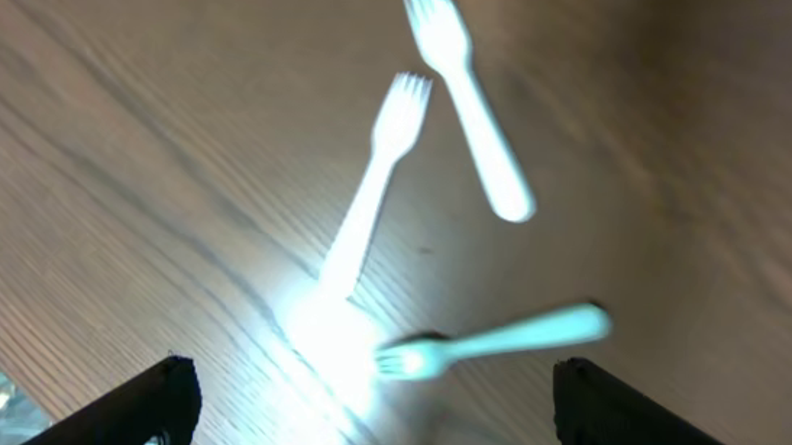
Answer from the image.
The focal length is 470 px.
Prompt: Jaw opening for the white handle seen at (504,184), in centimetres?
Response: approx. 2 cm

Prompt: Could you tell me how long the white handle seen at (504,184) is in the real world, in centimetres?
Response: approx. 11 cm

